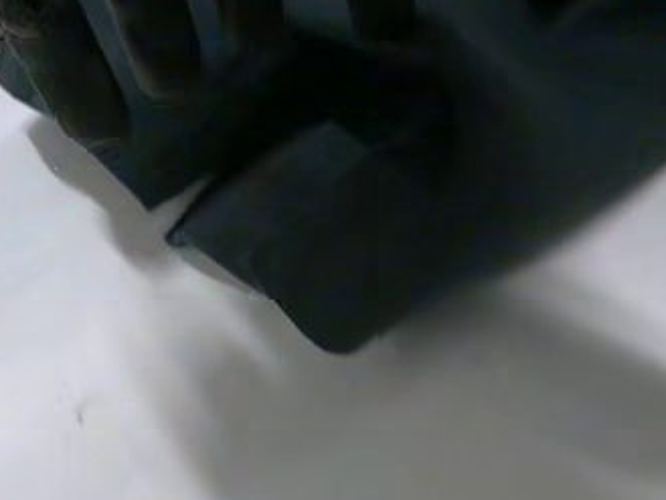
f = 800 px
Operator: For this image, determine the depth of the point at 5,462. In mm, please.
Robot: 212mm
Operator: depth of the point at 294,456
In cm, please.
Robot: 16.9cm
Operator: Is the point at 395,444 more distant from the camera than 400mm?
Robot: nope
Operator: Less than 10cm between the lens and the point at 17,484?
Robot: nope
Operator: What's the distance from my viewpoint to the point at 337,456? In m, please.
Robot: 0.165m
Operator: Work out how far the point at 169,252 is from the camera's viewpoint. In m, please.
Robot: 0.257m
